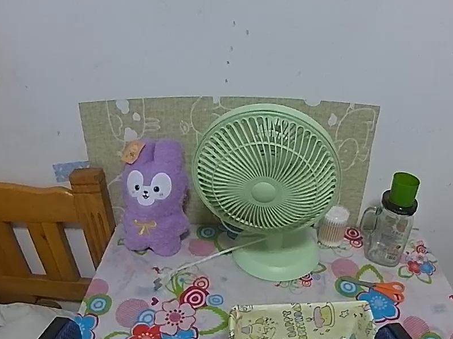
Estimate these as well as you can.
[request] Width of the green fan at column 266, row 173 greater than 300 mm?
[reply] no
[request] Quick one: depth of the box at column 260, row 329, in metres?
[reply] That's 0.478 m.
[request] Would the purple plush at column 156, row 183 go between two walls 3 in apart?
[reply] no
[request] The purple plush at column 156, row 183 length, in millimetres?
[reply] I'd put the purple plush at column 156, row 183 at 222 mm.
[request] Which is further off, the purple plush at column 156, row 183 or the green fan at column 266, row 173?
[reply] Probably the purple plush.
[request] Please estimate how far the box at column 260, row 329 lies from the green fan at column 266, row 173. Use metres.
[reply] It comes to 0.218 m.
